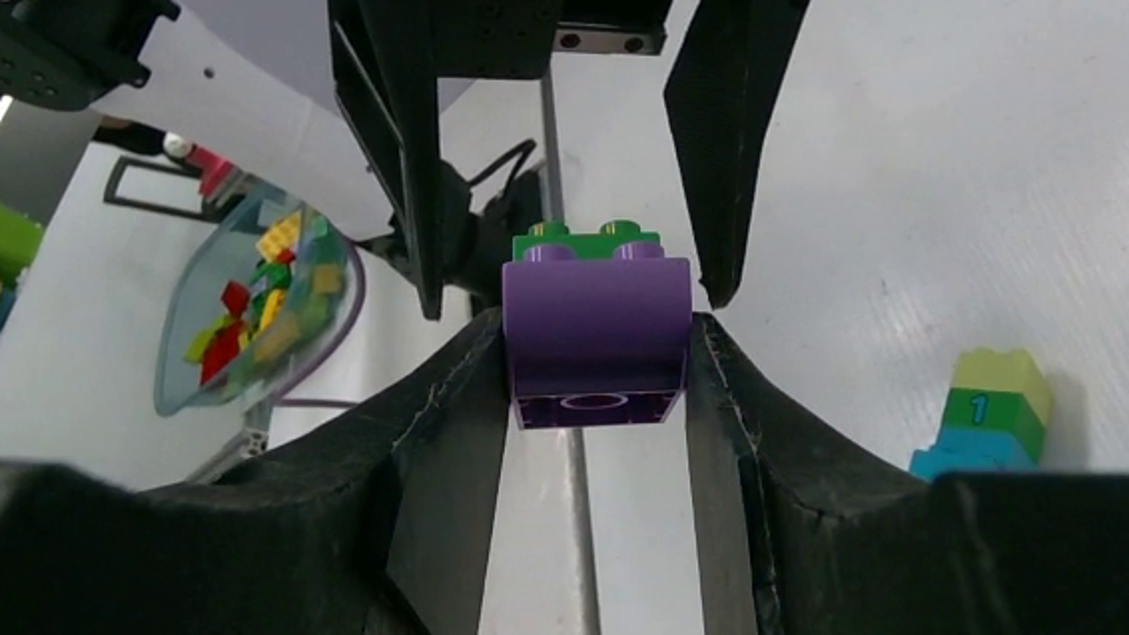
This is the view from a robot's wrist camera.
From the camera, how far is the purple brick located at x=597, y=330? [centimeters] 13.1 centimeters.
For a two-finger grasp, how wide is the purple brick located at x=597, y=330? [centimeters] 3.1 centimeters.
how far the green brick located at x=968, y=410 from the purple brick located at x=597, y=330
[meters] 0.256 meters.
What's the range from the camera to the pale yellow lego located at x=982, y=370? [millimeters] 339 millimeters.
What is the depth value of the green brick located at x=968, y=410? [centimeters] 33.0 centimeters.
